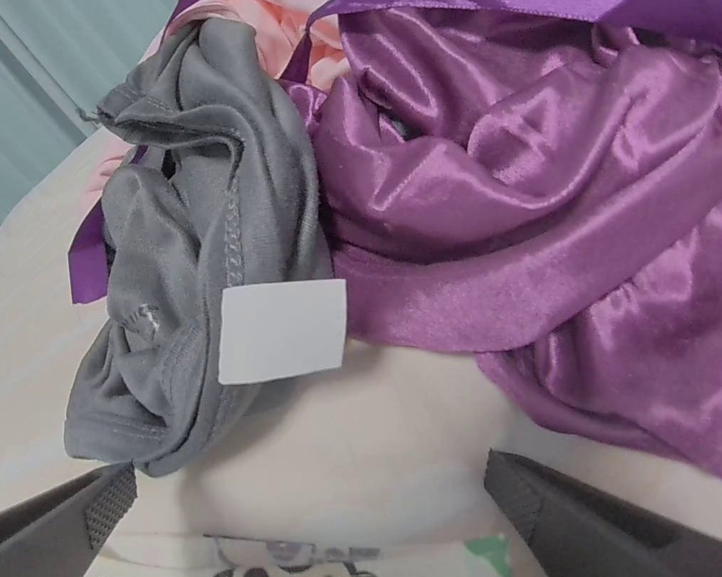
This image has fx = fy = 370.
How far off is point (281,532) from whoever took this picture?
Approximately 3.2 in.
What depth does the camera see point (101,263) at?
Approximately 5.7 in.
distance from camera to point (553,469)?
Approximately 2.8 in.
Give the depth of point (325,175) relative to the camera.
Approximately 3.5 in.
